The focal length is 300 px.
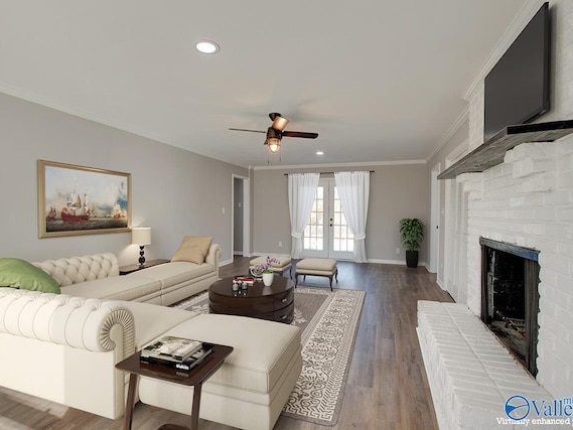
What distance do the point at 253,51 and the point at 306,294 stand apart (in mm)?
3346

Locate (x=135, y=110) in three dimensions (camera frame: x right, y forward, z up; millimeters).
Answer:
(-1849, 3597, 1280)

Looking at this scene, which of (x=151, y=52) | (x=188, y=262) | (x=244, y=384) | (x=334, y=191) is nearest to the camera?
(x=244, y=384)

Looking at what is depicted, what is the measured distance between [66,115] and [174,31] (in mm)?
2395

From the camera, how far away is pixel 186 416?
187cm

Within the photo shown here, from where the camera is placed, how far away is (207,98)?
10.5ft

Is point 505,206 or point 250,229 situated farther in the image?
point 250,229

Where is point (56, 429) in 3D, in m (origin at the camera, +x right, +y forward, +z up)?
(-1.32, 1.68, -1.23)

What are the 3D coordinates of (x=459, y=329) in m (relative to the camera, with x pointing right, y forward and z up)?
(1.29, 2.26, -0.86)

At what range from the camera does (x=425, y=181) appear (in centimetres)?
688

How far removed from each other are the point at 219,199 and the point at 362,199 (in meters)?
3.37

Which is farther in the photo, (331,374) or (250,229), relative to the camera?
(250,229)

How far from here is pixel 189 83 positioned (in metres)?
2.82

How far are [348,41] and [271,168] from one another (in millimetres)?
5873

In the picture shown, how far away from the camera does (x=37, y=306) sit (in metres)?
1.71

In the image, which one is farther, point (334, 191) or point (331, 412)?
point (334, 191)

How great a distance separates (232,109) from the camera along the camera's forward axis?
3.51 meters

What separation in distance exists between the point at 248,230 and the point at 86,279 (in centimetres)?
489

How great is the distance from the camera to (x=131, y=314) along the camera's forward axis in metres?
1.78

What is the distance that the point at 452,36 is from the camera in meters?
2.10

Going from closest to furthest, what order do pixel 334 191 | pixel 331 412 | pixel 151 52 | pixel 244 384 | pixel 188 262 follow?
pixel 244 384, pixel 331 412, pixel 151 52, pixel 188 262, pixel 334 191

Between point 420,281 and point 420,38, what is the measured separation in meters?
4.37

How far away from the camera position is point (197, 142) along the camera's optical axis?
5238mm
